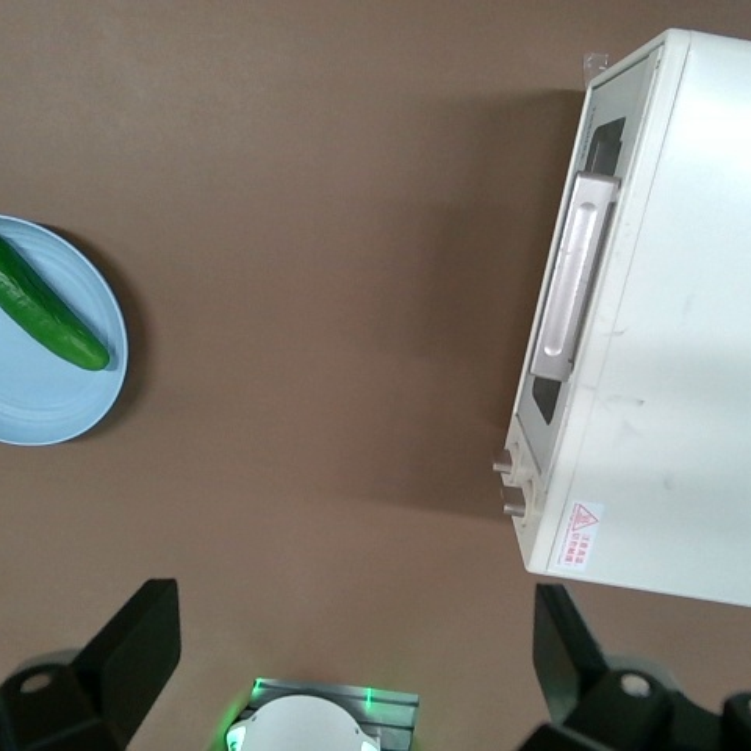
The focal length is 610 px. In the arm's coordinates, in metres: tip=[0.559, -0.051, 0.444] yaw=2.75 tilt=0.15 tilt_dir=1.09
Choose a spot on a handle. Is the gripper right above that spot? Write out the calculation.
Handle: at (595, 191)
Going straight down, the gripper lands at: (402, 303)
Offset right in the image: about 0.125 m
Offset up in the image: about 0.098 m
Image right, in the arm's axes = (cos(yaw), sin(yaw)) = (cos(2.75), sin(2.75)) = (-0.924, 0.382)
Image up, in the arm's axes = (-sin(yaw), cos(yaw)) = (-0.382, -0.924)
Move = offset right * image right + offset up * image up = 0.125 * (-0.924, 0.382) + 0.098 * (-0.382, -0.924) = (-0.153, -0.043) m
Target = tip + move = (0.559, -0.051) + (-0.153, -0.043) = (0.406, -0.094) m
Length of the move = sqrt((-0.153)^2 + (-0.043)^2) = 0.159 m
Lined up (within 0.02 m)? 0.159 >= 0.02, so no
